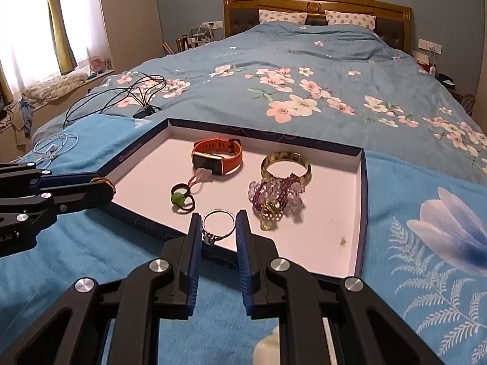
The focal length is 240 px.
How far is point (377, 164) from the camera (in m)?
0.269
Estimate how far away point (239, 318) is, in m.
0.154
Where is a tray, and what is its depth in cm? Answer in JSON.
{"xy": [324, 241], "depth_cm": 20.1}
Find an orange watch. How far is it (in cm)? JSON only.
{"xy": [203, 158], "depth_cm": 29.3}
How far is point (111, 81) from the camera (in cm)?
107.3
